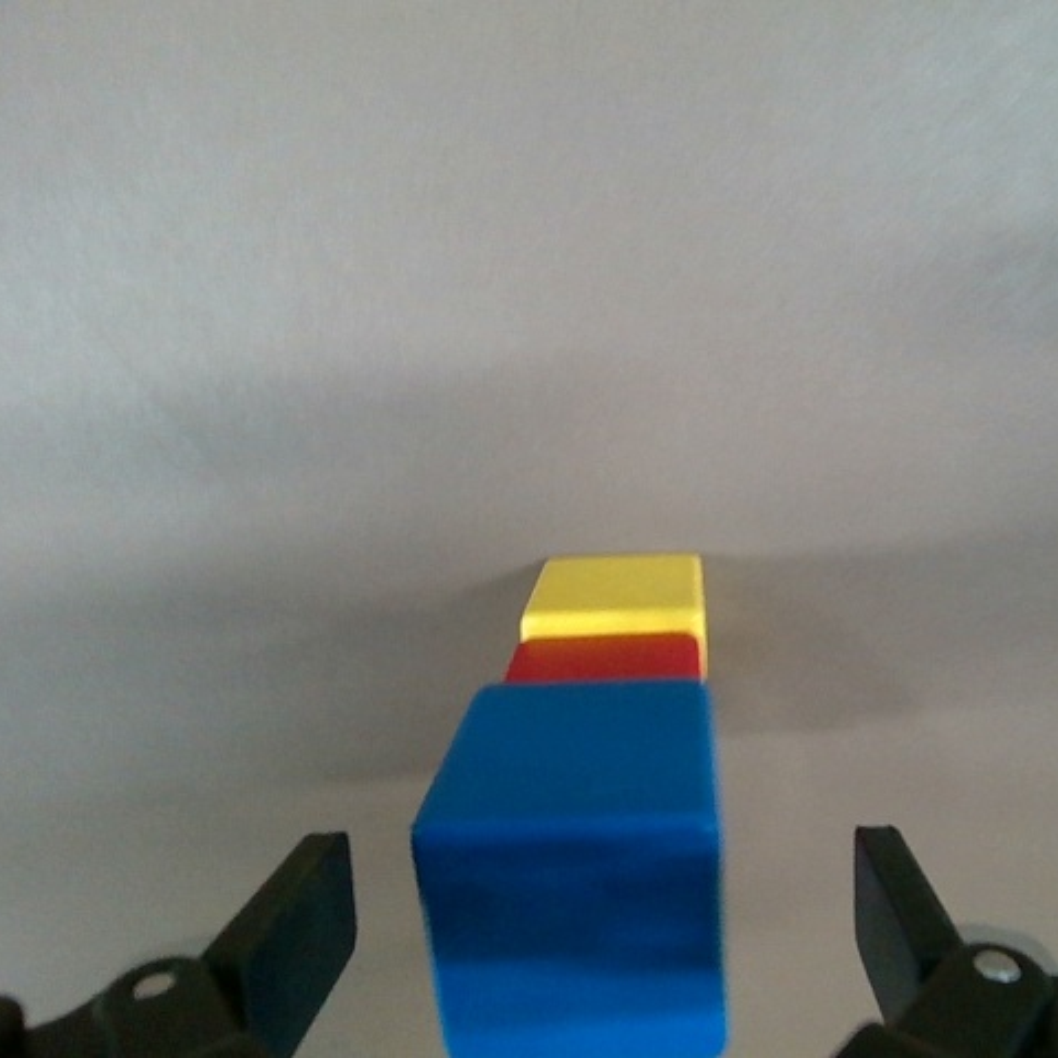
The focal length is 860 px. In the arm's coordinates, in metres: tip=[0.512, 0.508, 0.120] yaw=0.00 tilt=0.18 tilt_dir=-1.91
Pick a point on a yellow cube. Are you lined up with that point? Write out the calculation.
Yellow cube: at (613, 591)
Spot straight below the gripper: (603, 842)
Error right in the image ~ -0.007 m
Error up in the image ~ 0.018 m
Image right, in the arm's axes = (cos(yaw), sin(yaw)) = (cos(0.00), sin(0.00)) = (1.000, 0.000)
Image up, in the arm's axes = (-sin(yaw), cos(yaw)) = (0.000, 1.000)
Move = error right * image right + error up * image up = -0.007 * (1.000, 0.000) + 0.018 * (0.000, 1.000) = (-0.007, 0.018) m
New position = tip + move = (0.512, 0.508) + (-0.007, 0.018) = (0.505, 0.526) m
Distance to move = sqrt((-0.007)**2 + 0.018**2) = 0.019 m
Lined up (within 0.02 m)? 0.019 < 0.02, so yes
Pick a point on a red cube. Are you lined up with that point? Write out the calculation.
Red cube: at (605, 655)
Spot straight below the gripper: (603, 842)
Error right in the image ~ -0.006 m
Error up in the image ~ 0.012 m
Image right, in the arm's axes = (cos(yaw), sin(yaw)) = (cos(0.00), sin(0.00)) = (1.000, 0.000)
Image up, in the arm's axes = (-sin(yaw), cos(yaw)) = (0.000, 1.000)
Move = error right * image right + error up * image up = -0.006 * (1.000, 0.000) + 0.012 * (0.000, 1.000) = (-0.006, 0.012) m
New position = tip + move = (0.512, 0.508) + (-0.006, 0.012) = (0.506, 0.520) m
Distance to move = sqrt((-0.006)**2 + 0.012**2) = 0.013 m
Lined up (within 0.02 m)? 0.013 < 0.02, so yes
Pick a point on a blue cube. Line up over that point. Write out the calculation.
Blue cube: at (576, 880)
Spot straight below the gripper: (603, 842)
Error right in the image ~ -0.001 m
Error up in the image ~ 0.012 m, after correcting for the viewing angle (in raw pixels, the point is below the landing spot)
Image right, in the arm's axes = (cos(yaw), sin(yaw)) = (cos(0.00), sin(0.00)) = (1.000, 0.000)
Image up, in the arm's axes = (-sin(yaw), cos(yaw)) = (0.000, 1.000)
Move = error right * image right + error up * image up = -0.001 * (1.000, 0.000) + 0.012 * (0.000, 1.000) = (-0.001, 0.012) m
New position = tip + move = (0.512, 0.508) + (-0.001, 0.012) = (0.511, 0.520) m
Distance to move = sqrt((-0.001)**2 + 0.012**2) = 0.012 m
Lined up already (within 0.02 m)? 0.012 < 0.02, so yes
